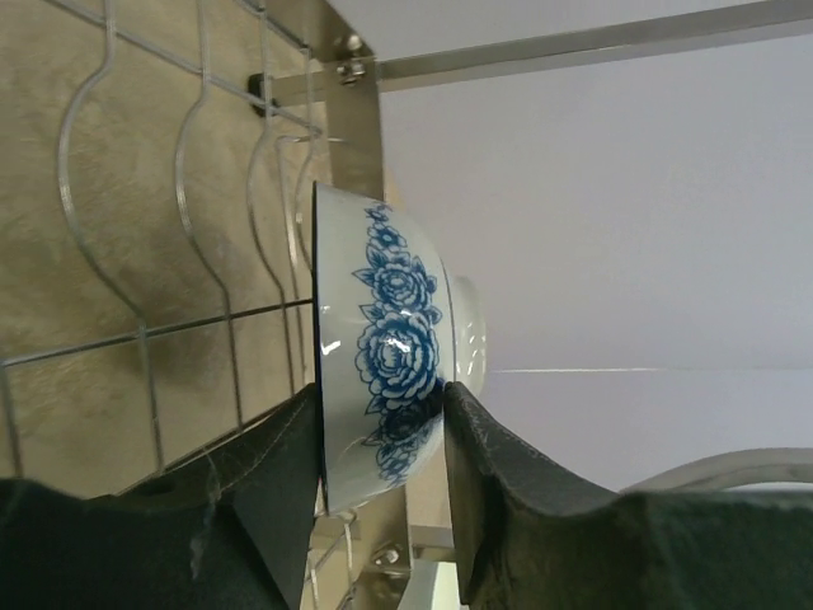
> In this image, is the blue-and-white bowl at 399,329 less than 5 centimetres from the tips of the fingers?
yes
